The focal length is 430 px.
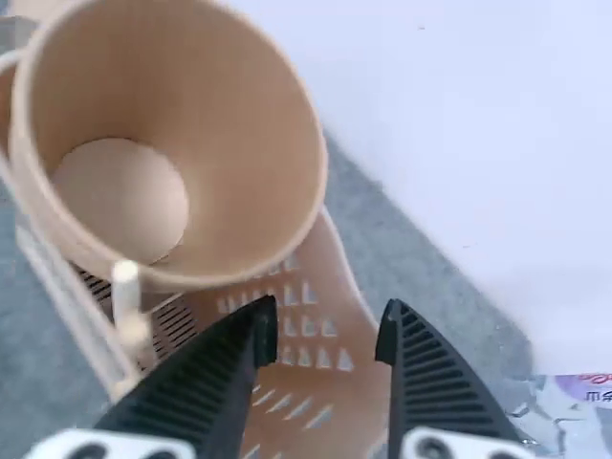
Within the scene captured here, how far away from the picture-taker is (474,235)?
0.46 meters

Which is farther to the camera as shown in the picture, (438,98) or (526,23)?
(438,98)

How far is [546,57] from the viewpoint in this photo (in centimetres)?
30.2

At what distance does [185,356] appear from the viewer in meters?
0.10

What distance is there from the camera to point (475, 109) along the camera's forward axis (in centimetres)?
35.1

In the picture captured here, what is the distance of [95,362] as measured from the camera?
0.790 feet

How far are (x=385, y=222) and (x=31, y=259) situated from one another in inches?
12.07

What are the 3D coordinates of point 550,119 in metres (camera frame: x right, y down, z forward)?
(0.182, -0.086, 0.335)

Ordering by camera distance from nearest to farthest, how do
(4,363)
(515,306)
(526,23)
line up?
1. (4,363)
2. (526,23)
3. (515,306)

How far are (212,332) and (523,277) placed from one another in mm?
466

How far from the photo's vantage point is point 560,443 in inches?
12.32

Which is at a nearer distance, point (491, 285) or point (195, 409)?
point (195, 409)

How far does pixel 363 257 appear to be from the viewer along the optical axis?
0.41 metres

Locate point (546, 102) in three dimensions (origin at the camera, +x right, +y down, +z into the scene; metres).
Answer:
(0.174, -0.096, 0.327)

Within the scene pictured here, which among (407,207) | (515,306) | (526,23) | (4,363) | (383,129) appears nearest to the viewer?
(4,363)

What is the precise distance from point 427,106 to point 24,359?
32.9cm

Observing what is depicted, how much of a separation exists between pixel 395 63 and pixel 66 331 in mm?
294

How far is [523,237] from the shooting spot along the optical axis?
0.44 meters

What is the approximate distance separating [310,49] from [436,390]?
0.33 meters

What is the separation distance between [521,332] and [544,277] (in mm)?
114

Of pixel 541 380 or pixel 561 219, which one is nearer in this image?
pixel 541 380

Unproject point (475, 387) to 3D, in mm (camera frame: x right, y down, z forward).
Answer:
(34, 33, 91)

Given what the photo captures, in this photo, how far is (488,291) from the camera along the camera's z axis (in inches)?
20.88
